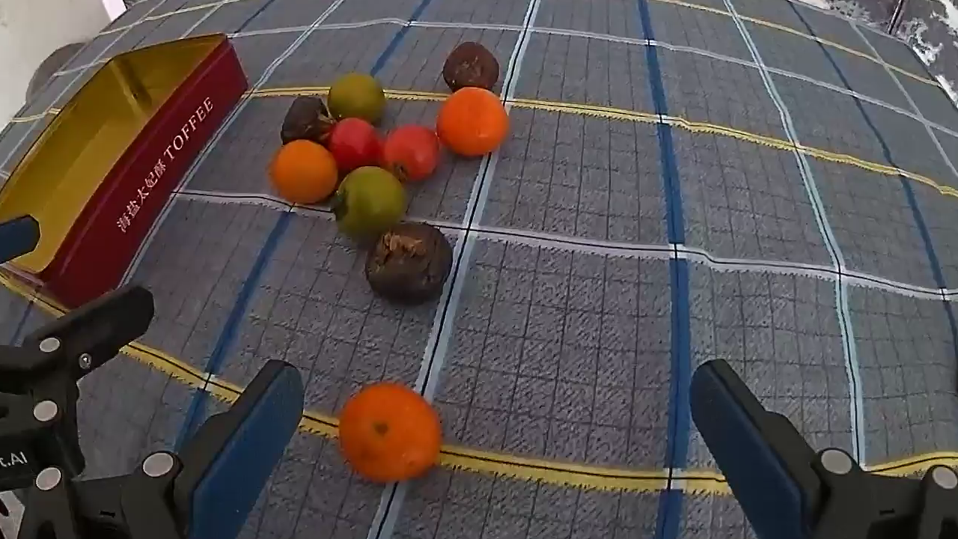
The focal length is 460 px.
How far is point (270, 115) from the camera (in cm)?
30.0
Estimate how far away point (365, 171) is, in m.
0.210
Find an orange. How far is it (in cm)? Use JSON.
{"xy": [389, 433], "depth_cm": 14.3}
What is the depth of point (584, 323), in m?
0.196
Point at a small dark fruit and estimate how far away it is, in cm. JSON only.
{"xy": [410, 257], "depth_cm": 19.2}
